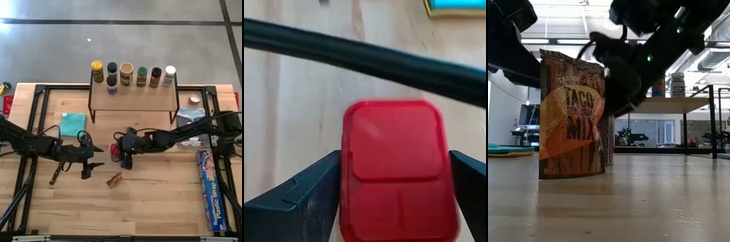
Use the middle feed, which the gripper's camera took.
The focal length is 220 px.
**Question:** Camera distance of the lid at pixel (353, 169)?
[A] 91 millimetres
[B] 139 millimetres
[C] 213 millimetres
[D] 325 millimetres
**Answer:** [A] 91 millimetres

**Question:** In this picture, how far from the camera is the surface at (383, 26)?
[A] 88 millimetres
[B] 53 millimetres
[C] 236 millimetres
[D] 144 millimetres
**Answer:** [C] 236 millimetres

**Question:** farther from camera: the surface at (417, 91) than the surface at (397, 230)?
[A] Yes
[B] No
**Answer:** [A] Yes

**Question:** From the camera, how far is the surface at (296, 167)?
[A] 173 millimetres
[B] 323 millimetres
[C] 603 millimetres
**Answer:** [A] 173 millimetres

**Question:** What's the range from the camera to the surface at (383, 141)?
[A] 57 millimetres
[B] 160 millimetres
[C] 34 millimetres
[D] 96 millimetres
**Answer:** [D] 96 millimetres

